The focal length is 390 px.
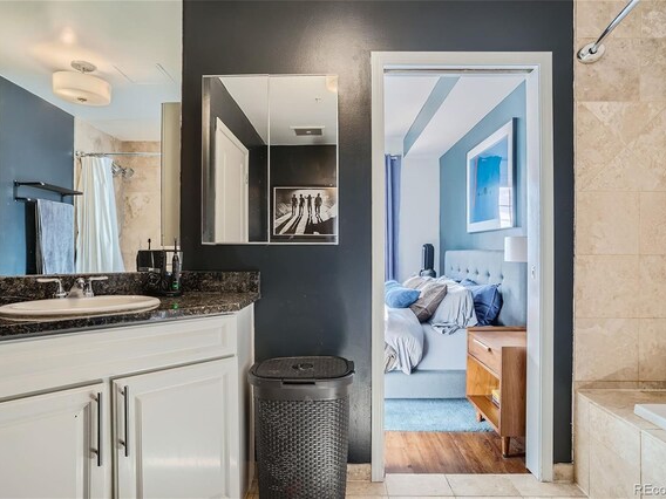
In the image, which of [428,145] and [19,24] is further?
[428,145]

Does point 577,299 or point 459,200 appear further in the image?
point 459,200

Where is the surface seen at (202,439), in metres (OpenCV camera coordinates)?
(-0.50, 0.74, 1.49)

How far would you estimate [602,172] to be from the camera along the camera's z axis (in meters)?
1.91

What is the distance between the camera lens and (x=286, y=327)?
1966 mm

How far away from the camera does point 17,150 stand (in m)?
1.70

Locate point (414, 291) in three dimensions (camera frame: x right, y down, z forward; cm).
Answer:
(69, 35, 328)

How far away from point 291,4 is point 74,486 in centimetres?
221

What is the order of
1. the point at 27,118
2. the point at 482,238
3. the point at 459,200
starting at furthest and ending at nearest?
the point at 459,200, the point at 482,238, the point at 27,118

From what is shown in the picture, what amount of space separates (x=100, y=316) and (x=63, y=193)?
0.86 metres

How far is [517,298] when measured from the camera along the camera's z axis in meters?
2.71

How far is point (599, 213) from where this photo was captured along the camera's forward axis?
6.26 feet

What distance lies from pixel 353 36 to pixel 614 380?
7.05ft

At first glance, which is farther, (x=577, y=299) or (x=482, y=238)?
(x=482, y=238)

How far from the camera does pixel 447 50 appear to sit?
76.2 inches

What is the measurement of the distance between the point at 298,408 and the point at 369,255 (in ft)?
2.61

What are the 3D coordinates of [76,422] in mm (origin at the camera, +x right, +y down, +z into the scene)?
(-826, 558, 1247)

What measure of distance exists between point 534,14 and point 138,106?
6.69ft

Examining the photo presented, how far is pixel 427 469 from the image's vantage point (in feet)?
6.74

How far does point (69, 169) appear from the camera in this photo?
1811mm

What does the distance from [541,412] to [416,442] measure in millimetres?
754

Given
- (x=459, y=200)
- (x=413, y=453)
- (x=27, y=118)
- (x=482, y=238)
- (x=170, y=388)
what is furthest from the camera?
(x=459, y=200)

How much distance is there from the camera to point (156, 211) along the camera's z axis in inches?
76.6
